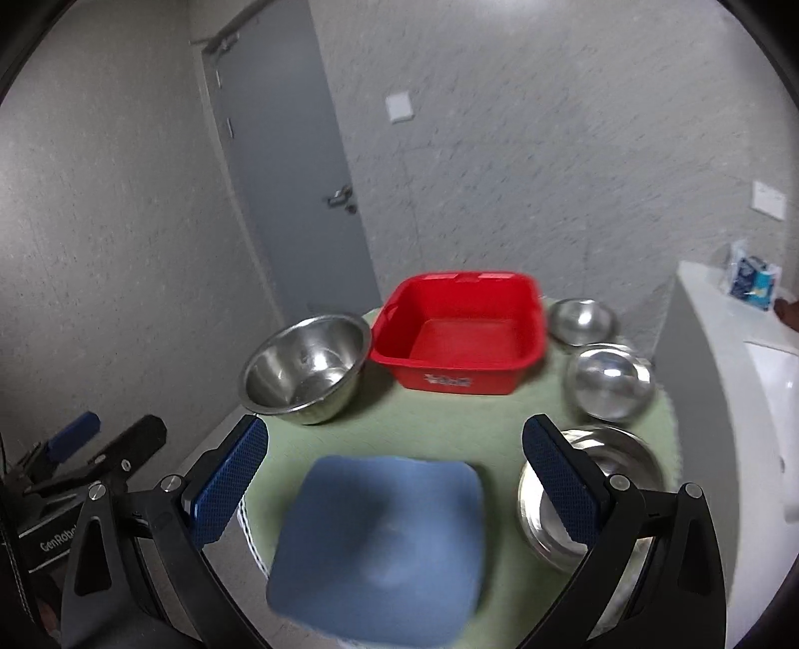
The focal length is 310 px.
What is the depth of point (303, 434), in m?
0.39
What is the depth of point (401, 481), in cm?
26.4
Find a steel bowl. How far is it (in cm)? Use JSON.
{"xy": [300, 377], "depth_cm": 47.3}
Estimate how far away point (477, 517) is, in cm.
22.2
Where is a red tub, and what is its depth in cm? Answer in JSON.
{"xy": [470, 332], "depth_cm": 49.3}
